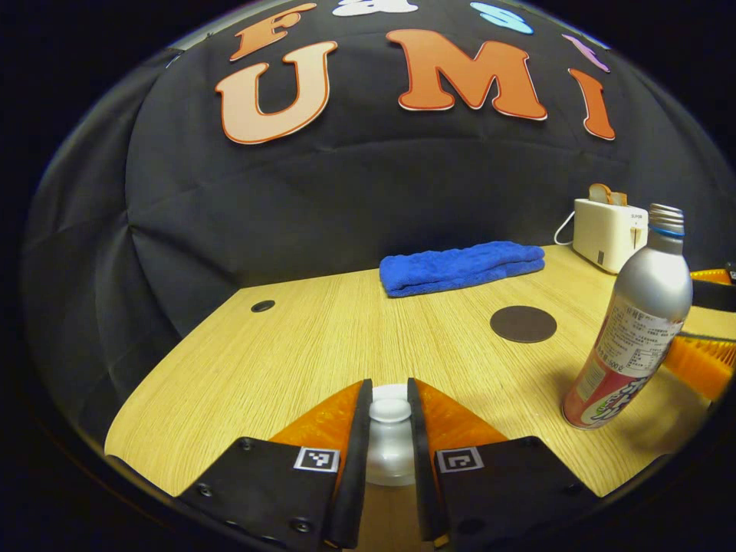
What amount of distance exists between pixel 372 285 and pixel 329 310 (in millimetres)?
118

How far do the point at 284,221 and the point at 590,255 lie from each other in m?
0.724

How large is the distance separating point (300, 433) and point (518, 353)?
0.252 metres

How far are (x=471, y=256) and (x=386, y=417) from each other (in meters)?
0.446

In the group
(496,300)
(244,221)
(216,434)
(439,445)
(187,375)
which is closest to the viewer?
(439,445)

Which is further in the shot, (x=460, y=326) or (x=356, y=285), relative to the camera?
(x=356, y=285)

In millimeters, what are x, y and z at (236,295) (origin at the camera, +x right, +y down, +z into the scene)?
(-337, 54, 561)

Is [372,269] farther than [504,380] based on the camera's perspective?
Yes

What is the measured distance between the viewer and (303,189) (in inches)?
19.23

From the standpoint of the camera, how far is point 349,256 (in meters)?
0.575

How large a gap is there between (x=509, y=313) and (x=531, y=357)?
0.106m

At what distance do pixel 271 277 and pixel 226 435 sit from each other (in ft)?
1.538

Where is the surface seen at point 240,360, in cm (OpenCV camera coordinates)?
(-18.4, 13.4, 29.6)

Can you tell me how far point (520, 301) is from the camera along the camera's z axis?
335 mm

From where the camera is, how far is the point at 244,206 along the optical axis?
1.612ft

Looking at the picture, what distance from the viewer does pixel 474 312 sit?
0.338 m

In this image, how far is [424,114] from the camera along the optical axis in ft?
1.308

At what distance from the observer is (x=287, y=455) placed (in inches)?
2.39

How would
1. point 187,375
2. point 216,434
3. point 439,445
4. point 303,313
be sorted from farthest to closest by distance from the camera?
point 303,313, point 187,375, point 216,434, point 439,445

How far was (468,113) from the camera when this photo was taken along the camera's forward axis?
37.3 centimetres

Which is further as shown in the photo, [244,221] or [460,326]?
[244,221]

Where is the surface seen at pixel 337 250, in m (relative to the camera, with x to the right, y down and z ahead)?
(-0.071, -0.068, 0.566)

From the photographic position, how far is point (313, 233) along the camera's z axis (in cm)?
54.0
